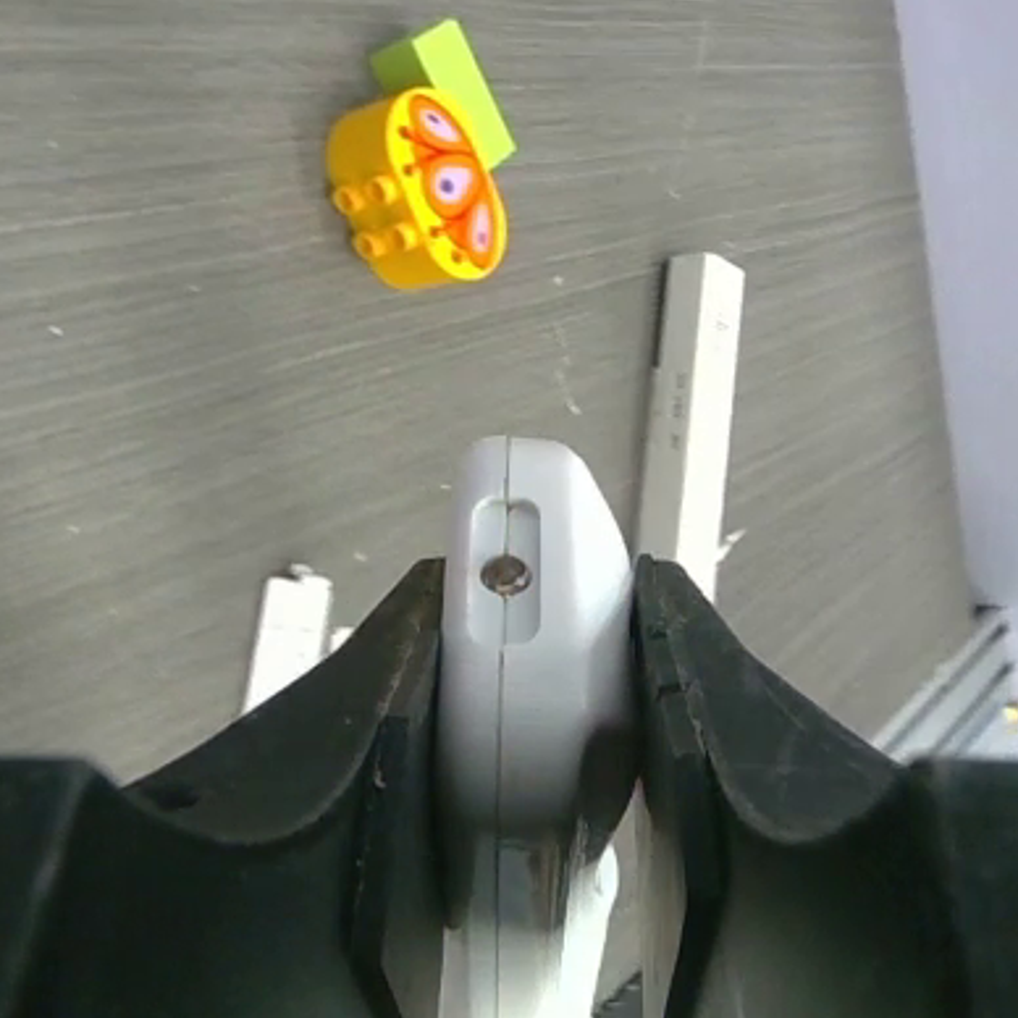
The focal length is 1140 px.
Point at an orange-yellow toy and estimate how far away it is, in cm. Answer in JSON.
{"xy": [413, 184], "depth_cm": 35.8}
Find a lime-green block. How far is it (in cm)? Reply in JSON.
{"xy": [428, 61], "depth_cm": 37.4}
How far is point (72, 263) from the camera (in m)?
0.305
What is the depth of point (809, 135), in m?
0.624
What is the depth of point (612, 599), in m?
0.120
